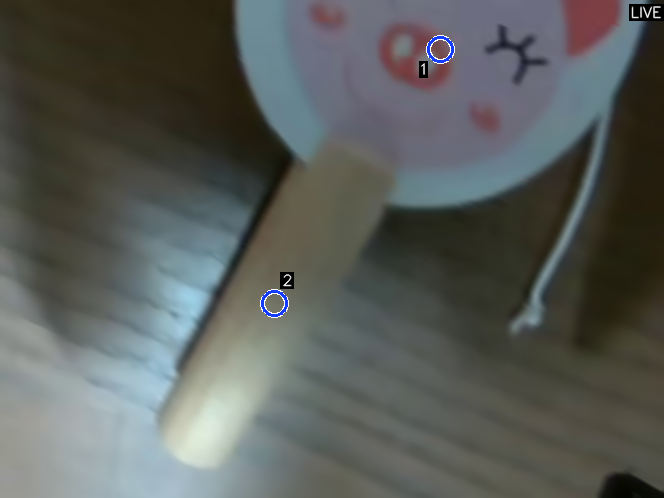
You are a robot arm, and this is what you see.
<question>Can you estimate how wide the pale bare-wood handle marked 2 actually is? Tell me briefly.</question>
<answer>1.4 cm wide.</answer>
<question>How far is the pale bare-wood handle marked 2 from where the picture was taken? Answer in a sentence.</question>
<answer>The camera is 9.3 cm from the pale bare-wood handle marked 2.</answer>
